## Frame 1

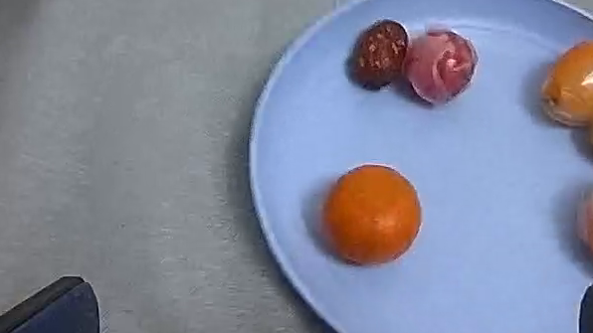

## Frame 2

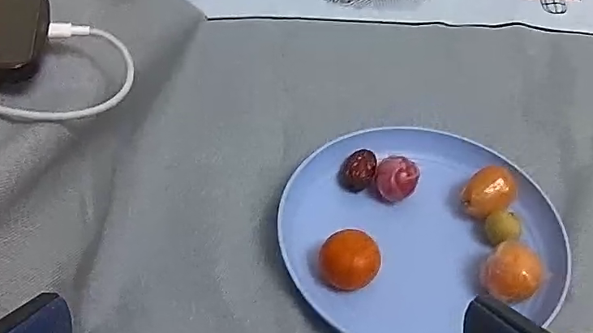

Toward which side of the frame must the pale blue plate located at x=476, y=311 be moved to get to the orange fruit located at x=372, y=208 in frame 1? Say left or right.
Left.

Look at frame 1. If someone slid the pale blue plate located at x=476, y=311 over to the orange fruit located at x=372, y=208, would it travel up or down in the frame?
Up.

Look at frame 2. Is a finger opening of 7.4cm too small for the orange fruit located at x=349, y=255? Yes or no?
No.

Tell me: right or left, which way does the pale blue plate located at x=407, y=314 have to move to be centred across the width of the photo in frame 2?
Left.

